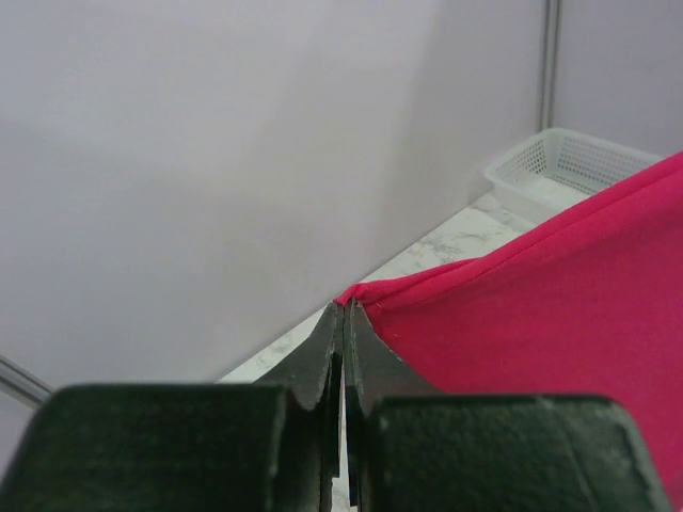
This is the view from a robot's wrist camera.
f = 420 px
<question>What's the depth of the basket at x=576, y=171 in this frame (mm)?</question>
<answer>I'd estimate 1028mm.</answer>
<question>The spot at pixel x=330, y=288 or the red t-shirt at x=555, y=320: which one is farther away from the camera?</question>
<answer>The spot at pixel x=330, y=288 is farther.</answer>
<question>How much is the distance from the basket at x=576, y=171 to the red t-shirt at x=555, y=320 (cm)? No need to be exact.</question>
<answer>Straight line: 97cm.</answer>
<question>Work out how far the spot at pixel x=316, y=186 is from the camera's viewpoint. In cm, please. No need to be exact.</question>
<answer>The spot at pixel x=316, y=186 sits about 78cm away.</answer>
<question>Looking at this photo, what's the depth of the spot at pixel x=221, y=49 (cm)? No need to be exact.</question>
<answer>Depth: 57cm.</answer>
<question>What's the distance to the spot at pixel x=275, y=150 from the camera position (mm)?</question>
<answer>Its depth is about 695mm.</answer>
